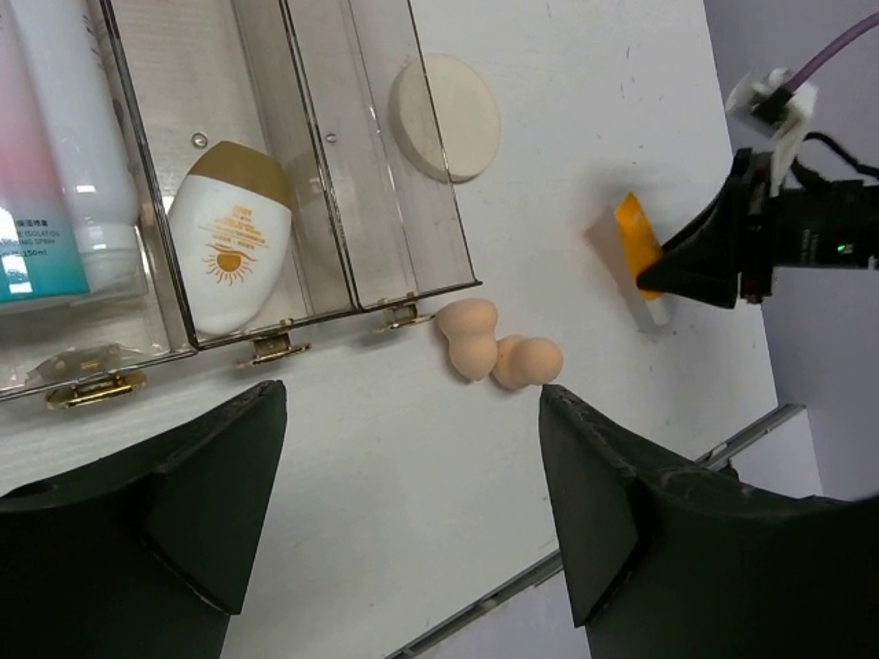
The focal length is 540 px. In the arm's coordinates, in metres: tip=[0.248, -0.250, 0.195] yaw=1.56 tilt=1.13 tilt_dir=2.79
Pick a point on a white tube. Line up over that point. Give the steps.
White tube: pixel (56, 28)
Going straight down, the gripper lands at: (230, 400)
Offset right in the image ≈ -0.093 m
Offset up in the image ≈ 0.152 m
Image right, in the arm's axes = (cos(yaw), sin(yaw)) = (cos(1.56), sin(1.56)) = (0.011, 1.000)
Image up, in the arm's axes = (-sin(yaw), cos(yaw)) = (-1.000, 0.011)
Move = offset right × image right + offset up × image up = -0.093 × (0.011, 1.000) + 0.152 × (-1.000, 0.011) = (-0.153, -0.091) m
Goal = tip + move = (0.248, -0.250) + (-0.153, -0.091) = (0.095, -0.341) m
Length of the move = √((-0.153)² + (-0.091)²) = 0.178 m
Lined up already (within 0.02 m)? 0.178 ≥ 0.02, so no
